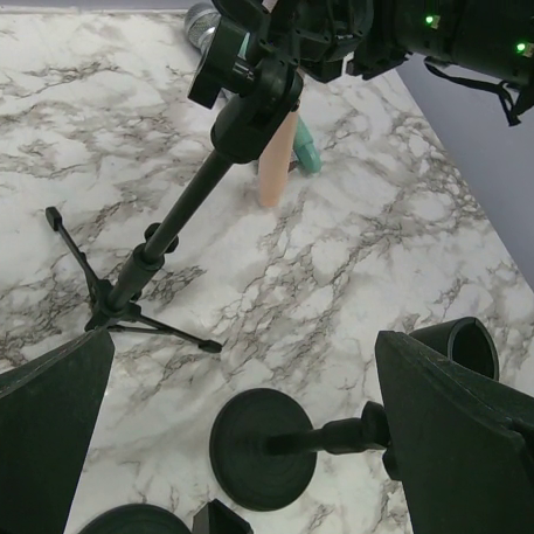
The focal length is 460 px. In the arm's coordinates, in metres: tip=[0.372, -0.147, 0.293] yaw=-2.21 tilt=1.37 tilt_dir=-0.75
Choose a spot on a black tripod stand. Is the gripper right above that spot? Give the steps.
Black tripod stand: pixel (264, 78)
Where the gripper would land: (93, 445)
Gap right in the picture ~ -0.013 m (measured in the arm's xy plane; from this camera angle, the point appears right of the landing spot)
Gap up in the picture ~ 0.079 m
Picture right, in the arm's axes = (cos(yaw), sin(yaw)) = (cos(-2.21), sin(-2.21)) = (-0.597, -0.803)
Picture up, in the arm's axes = (-sin(yaw), cos(yaw)) = (0.803, -0.597)
Move = gap right * picture right + gap up * picture up = -0.013 * (-0.597, -0.803) + 0.079 * (0.803, -0.597) = (0.071, -0.037) m
Goal = tip + move = (0.372, -0.147) + (0.071, -0.037) = (0.443, -0.184) m
Length of the move = sqrt(0.071**2 + (-0.037)**2) = 0.080 m
Lined up (within 0.02 m)? 0.080 >= 0.02, so no
